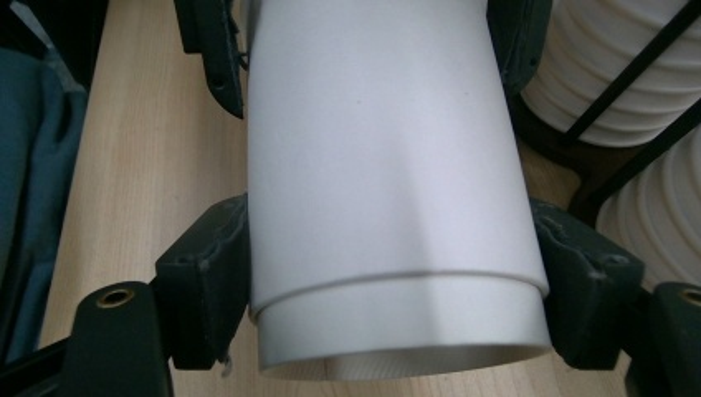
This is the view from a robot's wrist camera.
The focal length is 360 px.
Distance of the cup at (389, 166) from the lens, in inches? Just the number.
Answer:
2.6
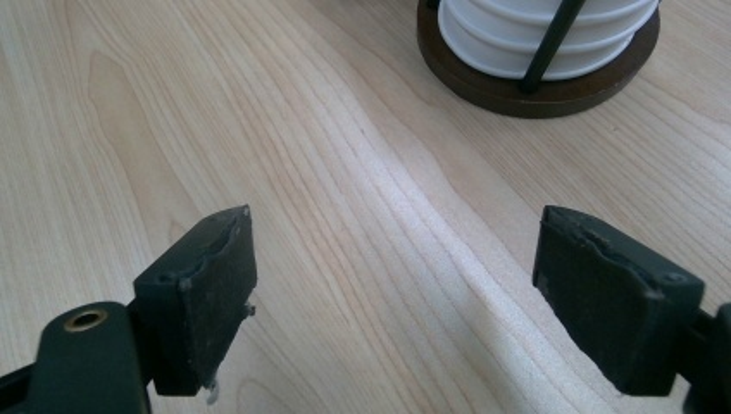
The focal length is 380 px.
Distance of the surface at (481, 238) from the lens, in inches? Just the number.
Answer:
5.8
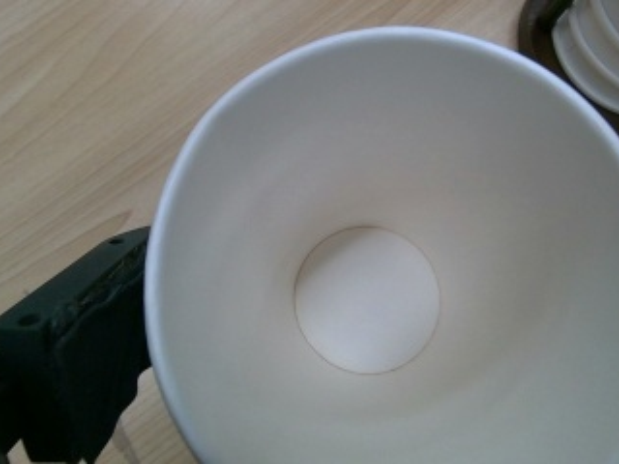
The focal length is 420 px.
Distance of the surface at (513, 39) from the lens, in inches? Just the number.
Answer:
7.8
